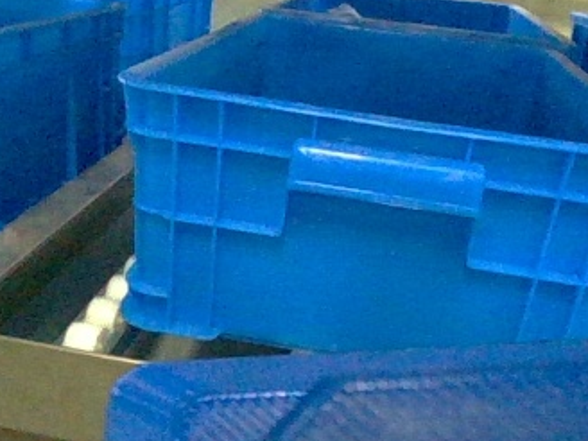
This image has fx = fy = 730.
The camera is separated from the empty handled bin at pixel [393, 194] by 39.5 cm.
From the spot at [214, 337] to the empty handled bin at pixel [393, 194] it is 15.9 cm.
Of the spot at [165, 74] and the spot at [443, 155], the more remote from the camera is the spot at [165, 74].
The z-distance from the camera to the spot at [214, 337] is 47.1 cm.
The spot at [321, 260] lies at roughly 43.5 cm from the camera.
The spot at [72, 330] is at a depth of 48.0 cm.
